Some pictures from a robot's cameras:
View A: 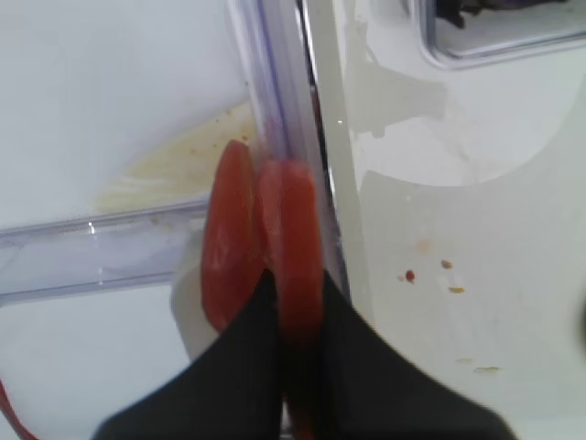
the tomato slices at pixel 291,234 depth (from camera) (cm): 9.3
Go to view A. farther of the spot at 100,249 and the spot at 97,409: spot at 97,409
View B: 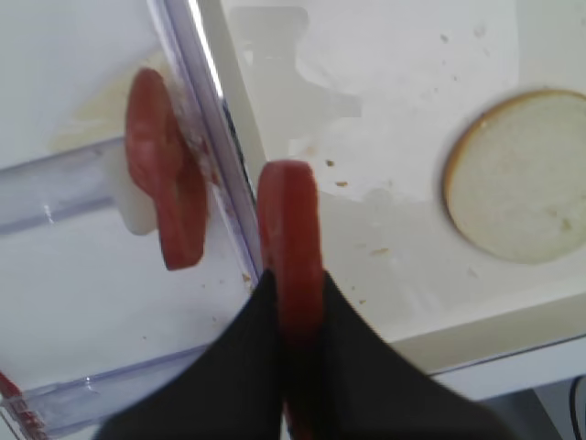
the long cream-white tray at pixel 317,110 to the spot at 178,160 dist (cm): 7.6
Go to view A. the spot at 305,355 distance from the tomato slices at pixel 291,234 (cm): 2.5
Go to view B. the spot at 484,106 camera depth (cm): 23.2
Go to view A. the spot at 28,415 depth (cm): 23.9
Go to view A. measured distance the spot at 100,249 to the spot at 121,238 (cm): 1.1
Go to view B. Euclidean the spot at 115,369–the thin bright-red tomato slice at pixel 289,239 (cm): 23.7
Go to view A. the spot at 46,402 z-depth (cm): 23.4
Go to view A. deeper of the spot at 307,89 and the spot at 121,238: spot at 121,238
